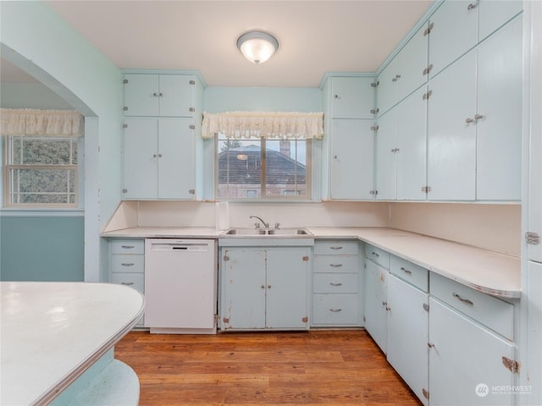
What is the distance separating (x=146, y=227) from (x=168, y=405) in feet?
6.31

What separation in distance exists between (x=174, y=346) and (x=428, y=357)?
197 cm

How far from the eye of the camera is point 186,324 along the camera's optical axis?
227cm

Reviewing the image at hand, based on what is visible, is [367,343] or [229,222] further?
[229,222]

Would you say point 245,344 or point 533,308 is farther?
point 245,344

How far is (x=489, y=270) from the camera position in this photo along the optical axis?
122cm

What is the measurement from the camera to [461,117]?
4.75 ft

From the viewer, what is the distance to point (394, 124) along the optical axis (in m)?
2.25

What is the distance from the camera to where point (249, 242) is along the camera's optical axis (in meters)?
2.31

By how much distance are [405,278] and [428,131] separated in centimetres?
109

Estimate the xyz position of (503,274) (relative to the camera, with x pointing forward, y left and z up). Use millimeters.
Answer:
(1158, -1131, -348)

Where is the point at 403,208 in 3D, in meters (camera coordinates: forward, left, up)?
(2.71, -1.51, -0.06)

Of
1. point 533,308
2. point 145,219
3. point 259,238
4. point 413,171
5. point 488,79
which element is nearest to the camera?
point 533,308

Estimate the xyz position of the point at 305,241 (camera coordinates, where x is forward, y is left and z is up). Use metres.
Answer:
(2.33, -0.34, -0.38)

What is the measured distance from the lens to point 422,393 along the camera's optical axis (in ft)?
4.74

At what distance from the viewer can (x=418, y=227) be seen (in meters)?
2.44

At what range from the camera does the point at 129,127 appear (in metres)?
2.59

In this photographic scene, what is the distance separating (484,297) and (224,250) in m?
1.87

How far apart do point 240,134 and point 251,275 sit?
161 cm

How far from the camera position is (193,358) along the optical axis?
6.43 feet

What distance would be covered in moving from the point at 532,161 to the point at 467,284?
1.83 feet

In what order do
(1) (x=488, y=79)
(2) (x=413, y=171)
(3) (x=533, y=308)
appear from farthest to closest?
(2) (x=413, y=171), (1) (x=488, y=79), (3) (x=533, y=308)

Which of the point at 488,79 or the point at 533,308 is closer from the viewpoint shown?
the point at 533,308
